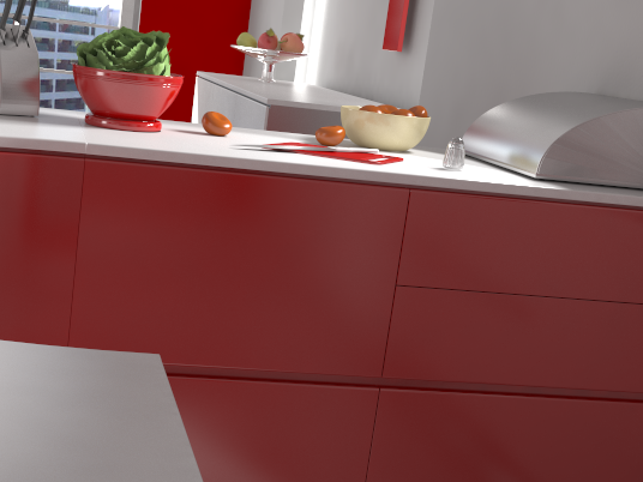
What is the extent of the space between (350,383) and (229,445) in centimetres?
26

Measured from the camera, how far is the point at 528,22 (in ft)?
9.68

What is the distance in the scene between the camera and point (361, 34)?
512 cm

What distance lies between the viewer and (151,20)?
6.57m

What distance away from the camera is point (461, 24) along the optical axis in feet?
11.2

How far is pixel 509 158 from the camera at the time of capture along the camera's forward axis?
2274mm

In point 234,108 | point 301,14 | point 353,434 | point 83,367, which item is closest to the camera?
point 83,367

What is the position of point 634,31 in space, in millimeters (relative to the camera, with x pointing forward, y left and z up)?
(2444, -691, 466)

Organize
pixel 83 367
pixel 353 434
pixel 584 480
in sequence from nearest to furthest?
pixel 83 367, pixel 353 434, pixel 584 480

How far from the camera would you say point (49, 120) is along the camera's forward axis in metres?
2.11

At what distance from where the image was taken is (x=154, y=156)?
73.2 inches

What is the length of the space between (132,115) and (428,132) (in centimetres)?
166

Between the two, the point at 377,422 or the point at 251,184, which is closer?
the point at 251,184

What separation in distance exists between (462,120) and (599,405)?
1.34 m

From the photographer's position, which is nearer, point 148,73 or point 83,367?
point 83,367

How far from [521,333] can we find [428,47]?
1.75 m

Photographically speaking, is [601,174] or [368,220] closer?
[368,220]

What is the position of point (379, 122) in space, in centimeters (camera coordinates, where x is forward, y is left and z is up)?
(233, -12, 26)

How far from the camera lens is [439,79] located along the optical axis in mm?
3538

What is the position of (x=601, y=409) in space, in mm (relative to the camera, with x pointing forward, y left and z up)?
(2198, -560, -339)

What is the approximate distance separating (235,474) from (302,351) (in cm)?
27

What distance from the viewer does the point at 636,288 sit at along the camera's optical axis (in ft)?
7.08
